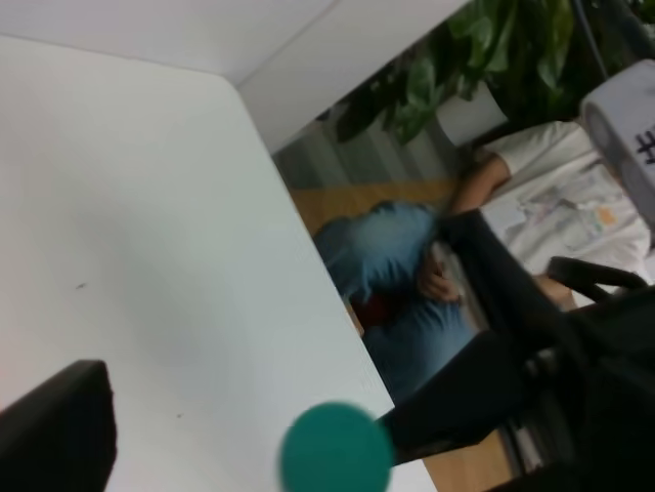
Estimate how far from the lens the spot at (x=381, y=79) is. 1.59m
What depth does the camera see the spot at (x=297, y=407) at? 0.57m
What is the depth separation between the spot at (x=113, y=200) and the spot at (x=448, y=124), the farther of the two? 2.91m
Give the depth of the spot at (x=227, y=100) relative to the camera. 0.72m
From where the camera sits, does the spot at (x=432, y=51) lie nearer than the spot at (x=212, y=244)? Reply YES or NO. NO
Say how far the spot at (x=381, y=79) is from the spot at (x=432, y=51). 0.17m
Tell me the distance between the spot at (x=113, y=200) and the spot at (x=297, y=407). 0.24m
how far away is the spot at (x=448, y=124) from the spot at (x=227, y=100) 2.85m
